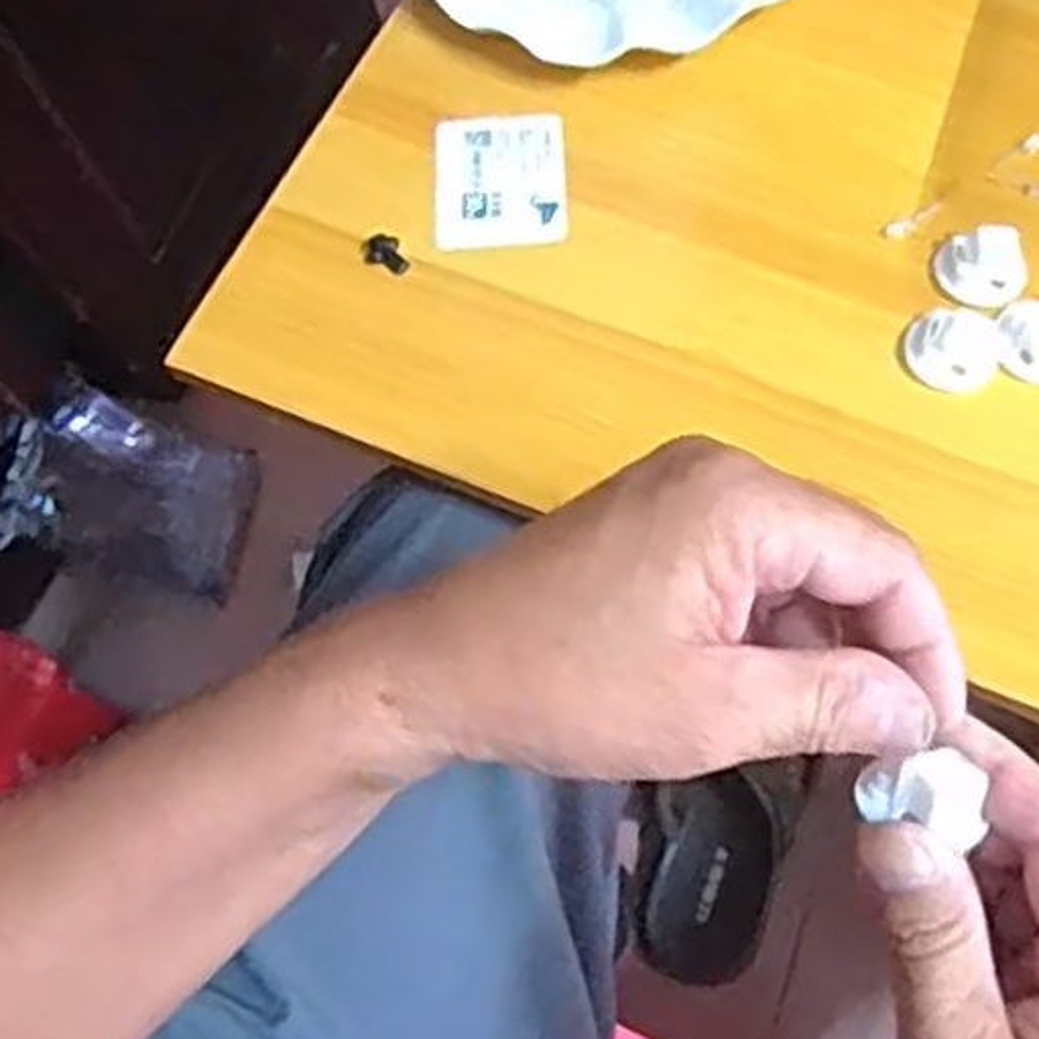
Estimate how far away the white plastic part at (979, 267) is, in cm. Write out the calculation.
Edges: (930, 266), (1027, 266)
Actual span ≈ 3.6 cm
Span in pixels = 1027 - 930 = 97 px
Focal length ≈ 1290 px
Depth = focal length × actual span / span in pixels = 1290 × 3.6 / 97 = 47.9 cm
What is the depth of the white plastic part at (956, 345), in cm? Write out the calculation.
Edges: (898, 350), (1001, 350)
Actual span ≈ 3.7 cm
Span in pixels = 1001 - 898 = 103 px
Depth = focal length × actual span / span in pixels = 1290 × 3.7 / 103 = 46.3 cm
